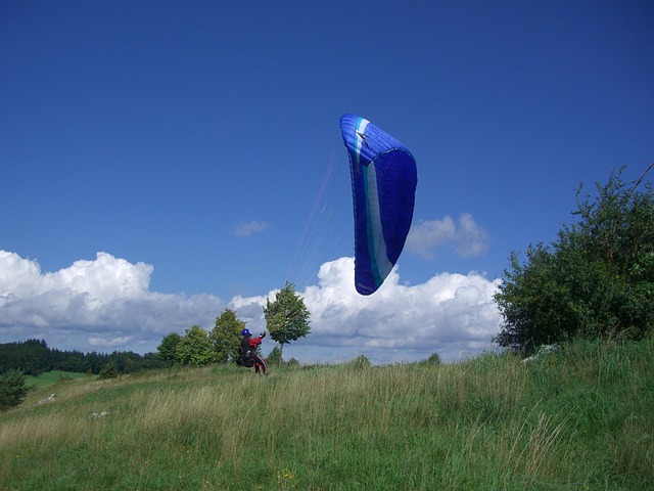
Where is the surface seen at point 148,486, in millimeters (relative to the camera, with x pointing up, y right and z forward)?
(-2762, -2047, 5965)

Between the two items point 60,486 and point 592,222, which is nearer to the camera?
point 60,486

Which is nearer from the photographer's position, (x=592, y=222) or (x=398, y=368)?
(x=398, y=368)

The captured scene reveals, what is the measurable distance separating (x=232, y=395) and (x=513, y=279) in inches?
430

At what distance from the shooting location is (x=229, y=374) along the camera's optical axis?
20.8 meters

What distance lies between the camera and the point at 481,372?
7969mm

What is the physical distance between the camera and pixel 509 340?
694 inches

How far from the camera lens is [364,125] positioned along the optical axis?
417 inches

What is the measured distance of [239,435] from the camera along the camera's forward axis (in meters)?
6.92

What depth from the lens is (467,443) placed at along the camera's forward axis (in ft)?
17.9

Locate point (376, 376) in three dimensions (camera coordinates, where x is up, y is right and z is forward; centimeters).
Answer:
(-215, 81, 850)

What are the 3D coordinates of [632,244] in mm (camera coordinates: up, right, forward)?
(15, 9061, 15438)

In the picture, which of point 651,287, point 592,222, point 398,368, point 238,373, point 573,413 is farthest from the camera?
point 238,373

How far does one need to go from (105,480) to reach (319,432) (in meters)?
2.68

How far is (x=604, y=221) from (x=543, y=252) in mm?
2027

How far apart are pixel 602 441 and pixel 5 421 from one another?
16513 mm

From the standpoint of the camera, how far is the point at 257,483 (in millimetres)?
5527

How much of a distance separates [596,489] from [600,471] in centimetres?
30

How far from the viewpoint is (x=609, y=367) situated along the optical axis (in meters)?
7.45

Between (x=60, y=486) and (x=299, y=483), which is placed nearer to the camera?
(x=299, y=483)

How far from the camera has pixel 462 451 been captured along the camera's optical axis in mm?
5145

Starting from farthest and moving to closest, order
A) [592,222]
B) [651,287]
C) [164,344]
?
1. [164,344]
2. [592,222]
3. [651,287]

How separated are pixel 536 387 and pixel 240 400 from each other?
474cm
